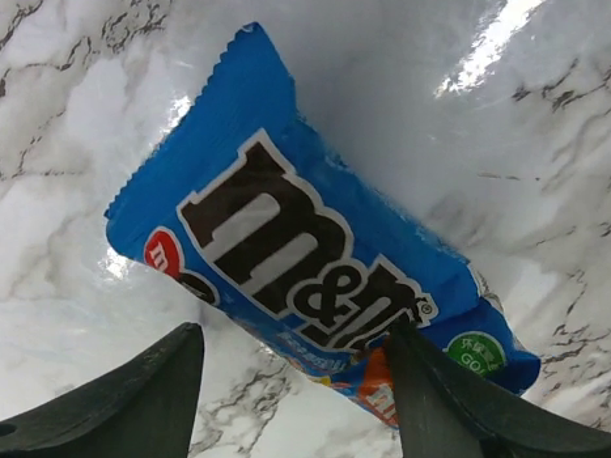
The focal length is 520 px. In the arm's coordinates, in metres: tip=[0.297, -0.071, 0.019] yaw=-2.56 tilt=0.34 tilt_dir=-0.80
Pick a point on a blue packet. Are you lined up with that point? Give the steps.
Blue packet: at (246, 210)
Spot straight below the gripper: (293, 333)
Gap right in the picture ≈ -0.006 m
Gap up in the picture ≈ 0.052 m
Picture right, in the arm's axes = (cos(yaw), sin(yaw)) = (cos(-2.56), sin(-2.56)) = (-0.836, -0.549)
Picture up, in the arm's axes = (-sin(yaw), cos(yaw)) = (0.549, -0.836)
Move = gap right × picture right + gap up × picture up = -0.006 × (-0.836, -0.549) + 0.052 × (0.549, -0.836) = (0.034, -0.040) m
New position = tip + move = (0.297, -0.071) + (0.034, -0.040) = (0.331, -0.111) m
Length of the move = √(0.034² + (-0.040)²) = 0.052 m
Lined up (within 0.02 m)? 0.052 ≥ 0.02, so no
